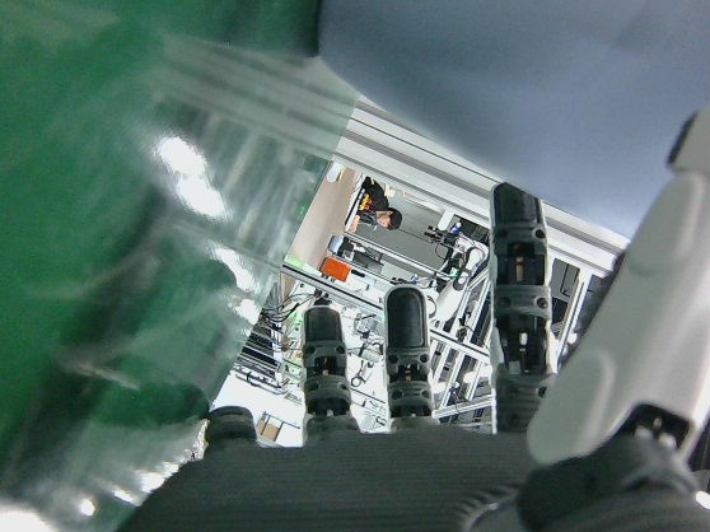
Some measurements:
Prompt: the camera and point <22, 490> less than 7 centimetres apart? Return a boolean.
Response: false

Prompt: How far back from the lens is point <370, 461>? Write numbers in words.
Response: eleven centimetres

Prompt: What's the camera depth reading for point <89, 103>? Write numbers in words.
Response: six centimetres

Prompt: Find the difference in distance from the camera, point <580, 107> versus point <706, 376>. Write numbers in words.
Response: five centimetres

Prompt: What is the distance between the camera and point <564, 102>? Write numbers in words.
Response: twelve centimetres

